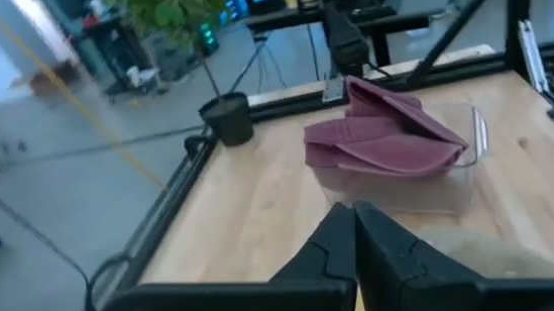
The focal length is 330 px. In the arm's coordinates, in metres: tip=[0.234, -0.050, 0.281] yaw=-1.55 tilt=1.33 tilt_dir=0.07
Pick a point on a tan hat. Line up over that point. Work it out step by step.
Tan hat: pixel (497, 260)
Where the gripper would land: below the picture
Gap right in the picture ≈ 0.097 m
Gap up in the picture ≈ 0.082 m
Picture right, in the arm's axes = (cos(yaw), sin(yaw)) = (cos(-1.55), sin(-1.55)) = (0.021, -1.000)
Picture up, in the arm's axes = (-sin(yaw), cos(yaw)) = (1.000, 0.021)
Move = gap right × picture right + gap up × picture up = 0.097 × (0.021, -1.000) + 0.082 × (1.000, 0.021) = (0.084, -0.095) m
Target = tip + move = (0.234, -0.050) + (0.084, -0.095) = (0.318, -0.145) m
Length of the move = √(0.084² + (-0.095)²) = 0.127 m
Lined up before the move (within 0.02 m)? 0.127 ≥ 0.02, so no
